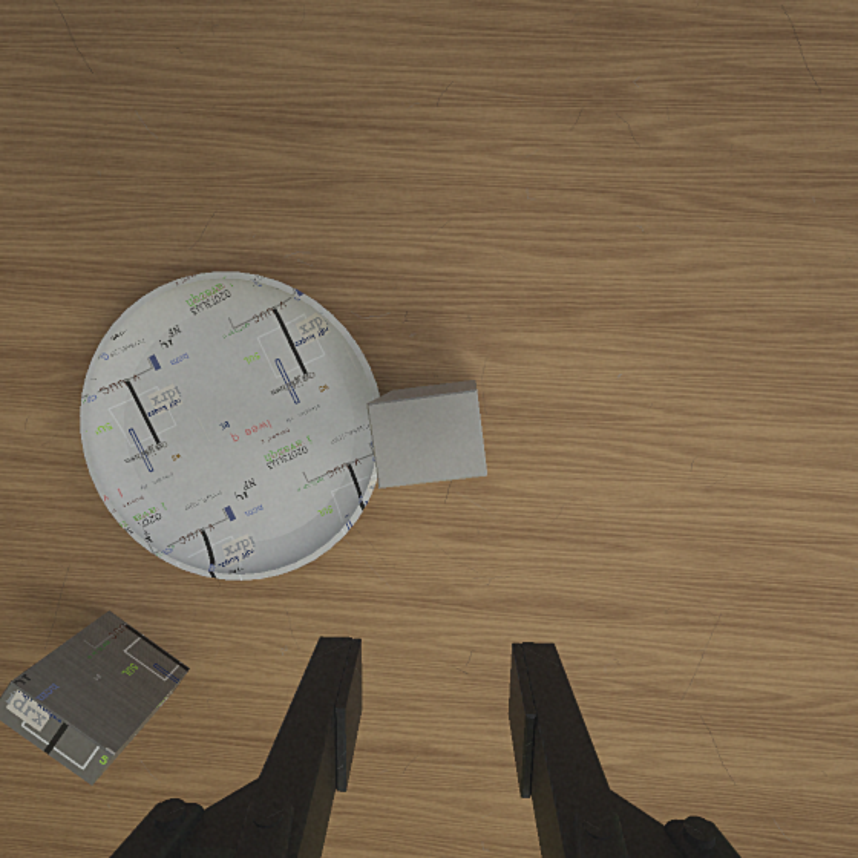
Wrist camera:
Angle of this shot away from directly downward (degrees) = 8
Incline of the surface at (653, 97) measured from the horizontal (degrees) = 0
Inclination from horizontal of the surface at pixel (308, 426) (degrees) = 0
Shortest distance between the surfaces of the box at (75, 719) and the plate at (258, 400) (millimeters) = 56
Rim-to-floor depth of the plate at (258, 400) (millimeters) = 12
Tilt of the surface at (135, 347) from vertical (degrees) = 66
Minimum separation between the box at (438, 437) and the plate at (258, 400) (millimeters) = 5
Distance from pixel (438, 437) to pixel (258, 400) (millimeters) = 138
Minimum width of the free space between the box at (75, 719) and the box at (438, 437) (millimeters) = 187
